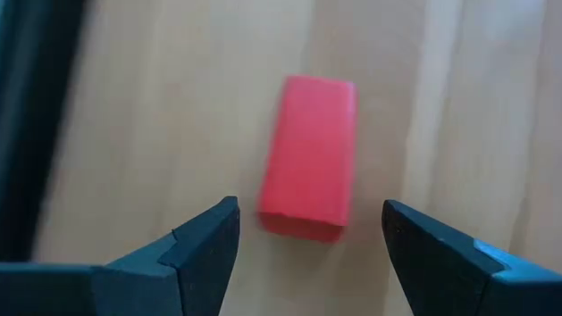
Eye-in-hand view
Prompt: Report the depth value at the red block near (310, 158). [cm] Number only.
Response: 10.2

Prompt: Find the distance between point (21, 87) and the camera. [cm] Number only.
Response: 11.7

Prompt: Tell me which of point (144, 79) and point (214, 226) is more distant from the lens.
Response: point (144, 79)

Prompt: For this image, determine the depth of point (499, 258). [cm] Number only.
Response: 6.1

Prompt: From the camera's point of view, is point (460, 284) or point (456, 105) farther away?
Response: point (456, 105)

Prompt: Can you estimate how far the red block near (310, 158) is from point (144, 79) in cm? Number only.
Response: 8.3

Prompt: Need depth of point (275, 194) from the camera. [cm] Number only.
Response: 9.8

Prompt: dist point (214, 226) to point (21, 87) in cm? Number only.
Response: 10.5

